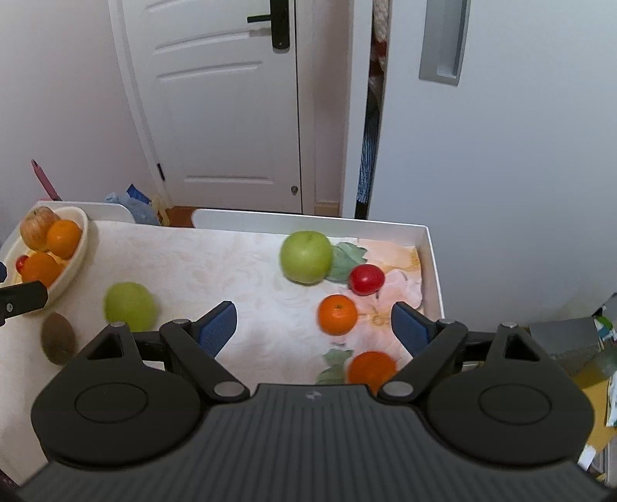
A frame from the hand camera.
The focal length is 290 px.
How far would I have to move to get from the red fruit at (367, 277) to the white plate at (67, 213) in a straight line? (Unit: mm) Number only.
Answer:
457
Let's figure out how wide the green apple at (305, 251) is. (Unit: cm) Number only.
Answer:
5.0
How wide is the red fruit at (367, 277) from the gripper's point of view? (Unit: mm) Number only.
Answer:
36
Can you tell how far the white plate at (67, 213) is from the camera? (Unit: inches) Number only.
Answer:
13.3
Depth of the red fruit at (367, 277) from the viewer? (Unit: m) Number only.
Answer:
0.270
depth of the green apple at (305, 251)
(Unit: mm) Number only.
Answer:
266
